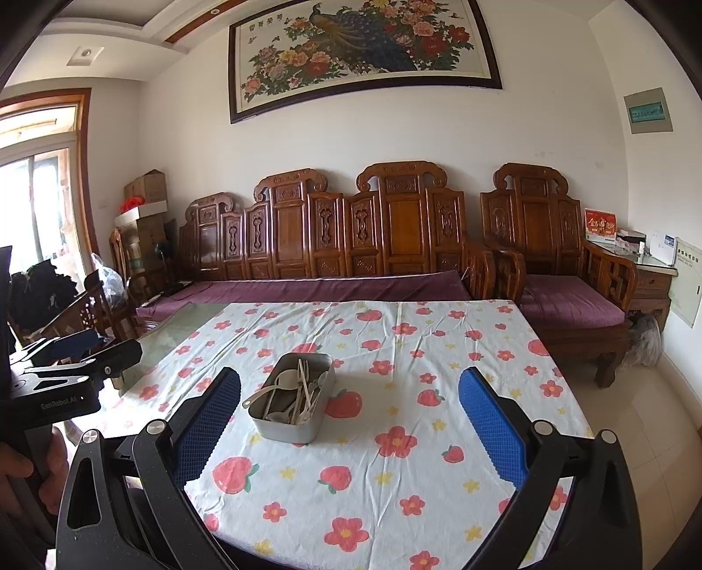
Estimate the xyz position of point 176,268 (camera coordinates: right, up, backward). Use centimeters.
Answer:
(-144.2, 22.7, -191.5)

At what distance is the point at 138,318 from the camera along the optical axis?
147.2cm

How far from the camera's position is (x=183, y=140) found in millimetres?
1639

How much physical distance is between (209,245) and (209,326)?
3.944ft

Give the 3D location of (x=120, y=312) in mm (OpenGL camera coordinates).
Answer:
(-1660, -120, -1437)

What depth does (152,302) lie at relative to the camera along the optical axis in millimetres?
1496

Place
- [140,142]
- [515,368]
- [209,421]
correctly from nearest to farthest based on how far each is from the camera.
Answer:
[209,421] → [515,368] → [140,142]

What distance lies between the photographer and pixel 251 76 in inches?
52.88

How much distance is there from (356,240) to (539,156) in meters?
1.281

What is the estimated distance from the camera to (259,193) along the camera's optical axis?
1.647 meters

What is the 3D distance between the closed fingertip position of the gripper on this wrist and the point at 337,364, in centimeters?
51.4

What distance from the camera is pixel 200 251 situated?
186.6 cm

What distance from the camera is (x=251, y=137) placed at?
1.550 meters

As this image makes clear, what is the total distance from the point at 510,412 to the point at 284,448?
0.432 m

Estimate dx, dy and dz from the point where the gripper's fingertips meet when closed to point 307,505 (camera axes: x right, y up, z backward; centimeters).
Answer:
(-6.1, -26.7, -17.1)

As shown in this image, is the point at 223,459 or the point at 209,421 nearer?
the point at 209,421

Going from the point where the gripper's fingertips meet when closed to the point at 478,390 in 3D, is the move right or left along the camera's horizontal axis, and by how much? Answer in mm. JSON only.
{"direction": "right", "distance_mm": 52}

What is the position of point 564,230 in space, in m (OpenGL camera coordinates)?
(1.286, 0.391, -1.204)

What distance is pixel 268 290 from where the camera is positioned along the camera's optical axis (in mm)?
1496

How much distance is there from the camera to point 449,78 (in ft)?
3.698

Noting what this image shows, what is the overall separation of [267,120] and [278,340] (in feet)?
5.044

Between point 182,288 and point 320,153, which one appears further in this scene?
point 182,288

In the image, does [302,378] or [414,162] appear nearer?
[302,378]

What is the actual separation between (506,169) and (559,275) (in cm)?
69.2

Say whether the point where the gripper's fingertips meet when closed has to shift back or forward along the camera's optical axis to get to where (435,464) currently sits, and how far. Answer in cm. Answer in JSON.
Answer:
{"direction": "forward", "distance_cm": 21.6}

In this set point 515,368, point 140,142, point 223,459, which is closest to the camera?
point 223,459

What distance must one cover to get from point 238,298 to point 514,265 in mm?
1383
